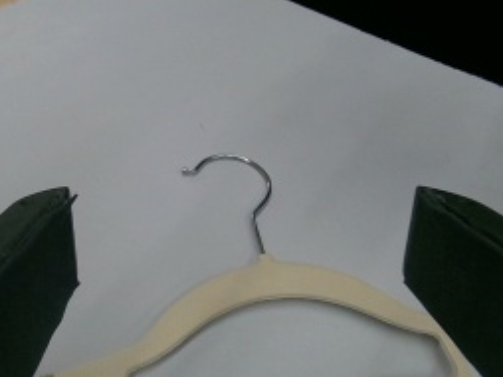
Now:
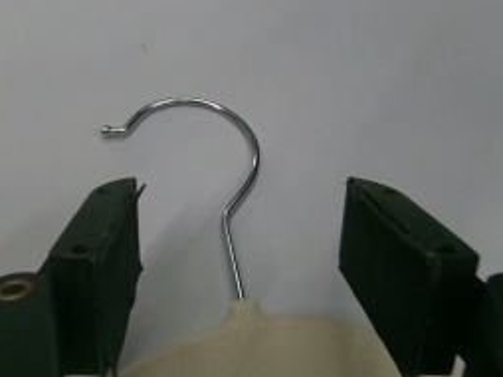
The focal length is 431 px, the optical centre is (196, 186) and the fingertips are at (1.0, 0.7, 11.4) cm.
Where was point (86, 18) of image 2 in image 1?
[166, 109]
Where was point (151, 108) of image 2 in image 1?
[211, 158]
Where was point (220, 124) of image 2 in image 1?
[248, 168]
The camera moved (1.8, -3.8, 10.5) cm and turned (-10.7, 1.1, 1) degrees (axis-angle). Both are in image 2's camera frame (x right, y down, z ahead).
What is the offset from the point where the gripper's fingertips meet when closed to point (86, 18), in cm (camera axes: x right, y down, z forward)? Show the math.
Match in image 1: (166, 109)
Lens distortion: small
Without the rotation = (166, 109) rotated by (10.7, -1.1, -1) degrees = (154, 22)
Parallax in x = 154 - 86 = 68 px
Pixels from centre = 154 - 196 = -42 px
Depth = (focal length * move right - pixels from centre * move ahead) / parallax = (431 * 1.8 - (-42) * 10.5) / 68 = (775.8 - (-441)) / 68 = 1216.8 / 68 = 17.9 cm
Right of the camera = (x - centre x) * depth / focal length = (86 - 196) * 17.9 / 431 = -4.6 cm
Down from the camera = (y - centre y) * depth / focal length = (18 - 186) * 17.9 / 431 = -7.0 cm
From the fingertips = (right, down, depth) - fingertips = (-4.6, -7.0, 17.9) - (1.0, 0.7, 11.4) = (-5.6, -7.7, 6.5) cm
If I closed now, would that point be between the fingertips? no
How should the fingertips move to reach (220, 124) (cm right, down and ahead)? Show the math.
Match in image 1: (248, 168)
Lens distortion: small
Without the rotation = (248, 168) rotated by (10.7, -1.1, -1) degrees = (240, 85)
Parallax in y = 85 - 124 = -39 px
Pixels from centre = 85 - 186 = -101 px
Depth = (focal length * move down - pixels from centre * move ahead) / parallax = (431 * (-3.8) - (-101) * 10.5) / (-39) = (-1637.8 - (-1060.5)) / (-39) = -577.3 / (-39) = 14.8 cm
Right of the camera = (x - centre x) * depth / focal length = (220 - 196) * 14.8 / 431 = 0.8 cm
Down from the camera = (y - centre y) * depth / focal length = (124 - 186) * 14.8 / 431 = -2.1 cm
From the fingertips = (right, down, depth) - fingertips = (0.8, -2.1, 14.8) - (1.0, 0.7, 11.4) = (-0.2, -2.8, 3.4) cm
If I closed now, would that point be between the fingertips? no
